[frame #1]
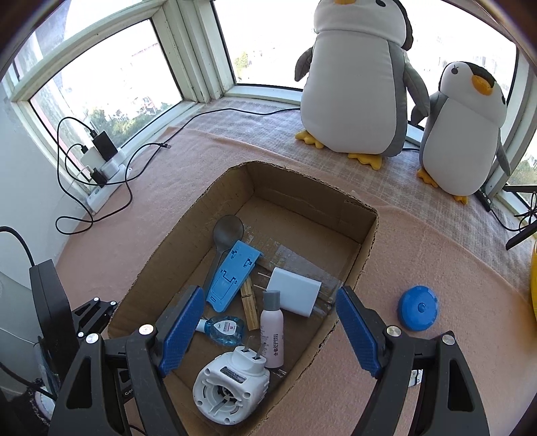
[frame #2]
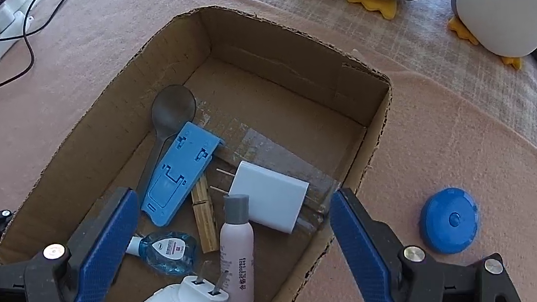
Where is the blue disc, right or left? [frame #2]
right
